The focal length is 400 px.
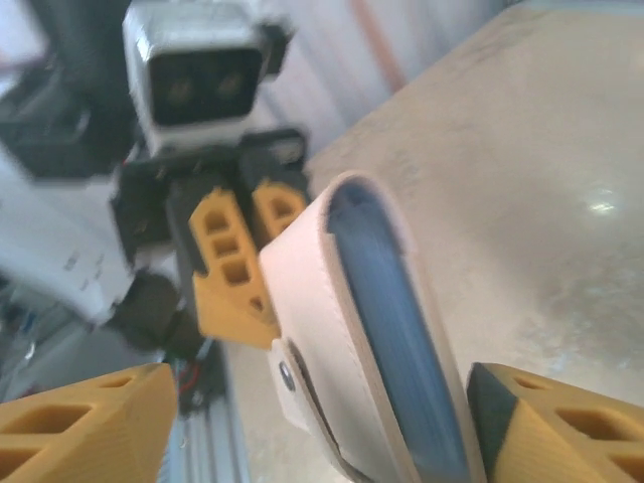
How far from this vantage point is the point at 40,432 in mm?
71

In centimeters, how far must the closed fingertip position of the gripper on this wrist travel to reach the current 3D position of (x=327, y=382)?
1.2

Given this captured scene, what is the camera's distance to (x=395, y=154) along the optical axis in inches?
24.08

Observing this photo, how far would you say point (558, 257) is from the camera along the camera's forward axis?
0.372m

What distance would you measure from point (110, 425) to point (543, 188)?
466 mm

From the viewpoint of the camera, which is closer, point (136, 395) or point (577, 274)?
point (136, 395)

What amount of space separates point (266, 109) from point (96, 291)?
451mm

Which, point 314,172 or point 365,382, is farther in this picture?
point 314,172

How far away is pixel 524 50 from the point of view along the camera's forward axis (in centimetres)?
60.3

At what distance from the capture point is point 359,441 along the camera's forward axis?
0.096 m

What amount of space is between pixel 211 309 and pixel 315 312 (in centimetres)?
6.6

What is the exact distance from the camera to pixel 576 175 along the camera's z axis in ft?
1.369

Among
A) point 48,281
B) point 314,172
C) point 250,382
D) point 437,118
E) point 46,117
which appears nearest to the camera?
point 46,117

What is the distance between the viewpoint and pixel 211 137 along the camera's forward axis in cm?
17.5

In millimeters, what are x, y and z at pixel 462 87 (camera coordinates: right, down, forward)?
(228, -243, 631)

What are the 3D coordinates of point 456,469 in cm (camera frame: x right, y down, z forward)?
(2.9, 4.8, 8.2)

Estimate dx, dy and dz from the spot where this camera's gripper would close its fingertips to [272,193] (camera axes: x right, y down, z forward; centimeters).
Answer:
(-2.1, -5.4, 7.8)

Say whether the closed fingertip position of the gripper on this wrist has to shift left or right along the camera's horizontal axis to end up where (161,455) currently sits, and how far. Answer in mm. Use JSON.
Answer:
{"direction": "left", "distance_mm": 36}

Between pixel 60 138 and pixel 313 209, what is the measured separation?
8.56 inches

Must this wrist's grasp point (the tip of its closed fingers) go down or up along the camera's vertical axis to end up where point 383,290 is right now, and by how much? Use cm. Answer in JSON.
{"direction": "up", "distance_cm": 2.2}

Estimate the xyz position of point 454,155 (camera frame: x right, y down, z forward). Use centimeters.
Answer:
(18.4, -11.4, 53.9)

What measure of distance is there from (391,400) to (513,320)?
316mm

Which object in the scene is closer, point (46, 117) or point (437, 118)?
point (46, 117)

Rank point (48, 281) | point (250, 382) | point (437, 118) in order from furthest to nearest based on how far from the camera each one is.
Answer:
point (437, 118), point (250, 382), point (48, 281)

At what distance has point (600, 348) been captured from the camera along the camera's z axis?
309mm

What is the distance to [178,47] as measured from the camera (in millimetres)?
126

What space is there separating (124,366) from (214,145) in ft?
1.948
